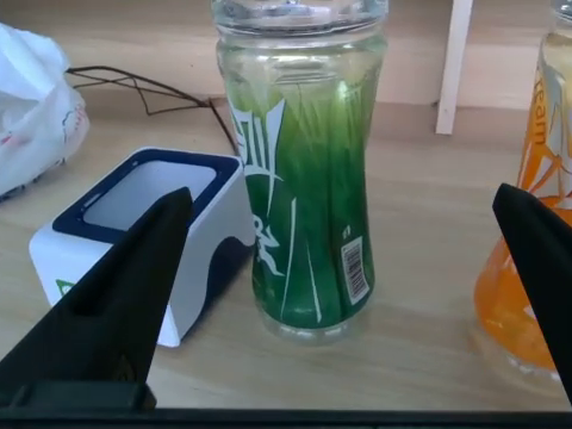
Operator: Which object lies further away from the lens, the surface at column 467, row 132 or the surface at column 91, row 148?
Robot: the surface at column 91, row 148
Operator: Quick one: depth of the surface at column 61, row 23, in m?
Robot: 0.680 meters
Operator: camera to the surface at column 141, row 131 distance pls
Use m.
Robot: 0.538 meters
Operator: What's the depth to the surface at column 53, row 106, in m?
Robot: 0.434 meters
